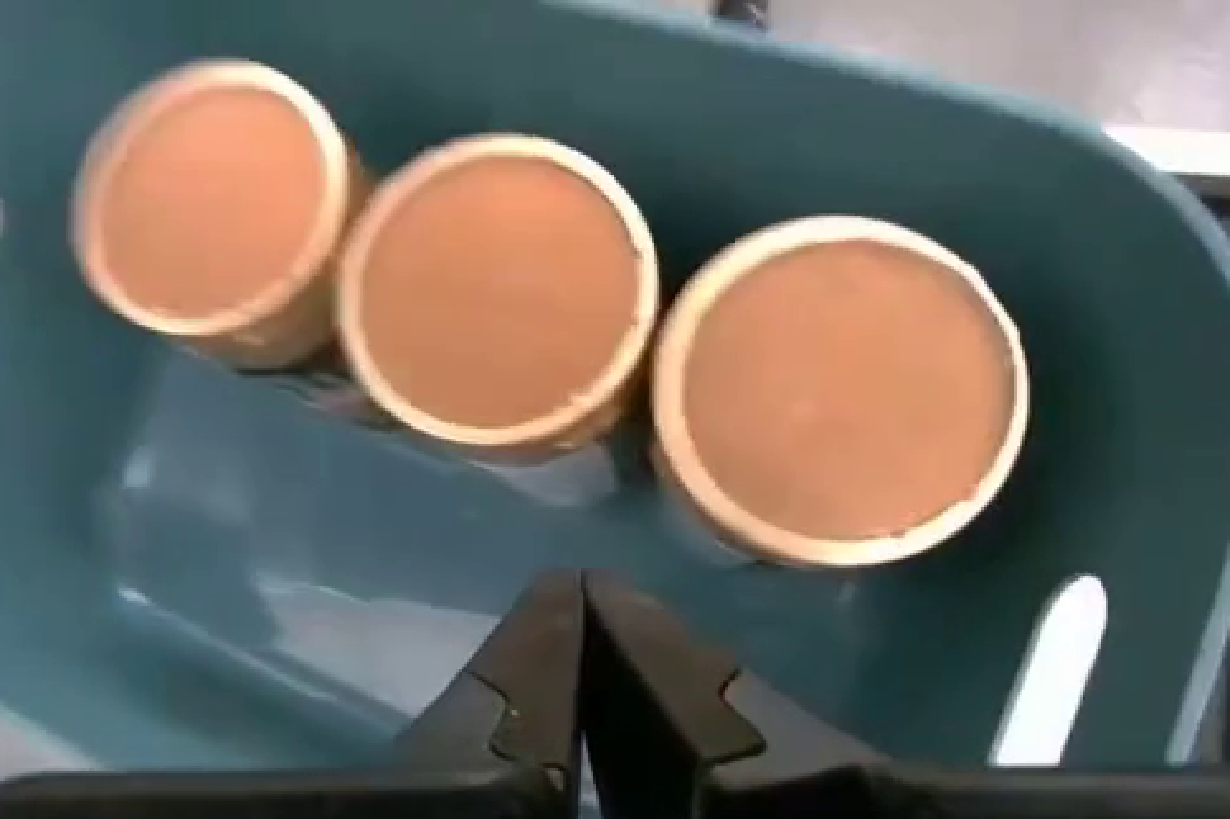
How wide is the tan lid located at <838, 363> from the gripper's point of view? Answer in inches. Around 2.3 inches across.
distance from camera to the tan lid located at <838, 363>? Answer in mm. That's 136 millimetres.
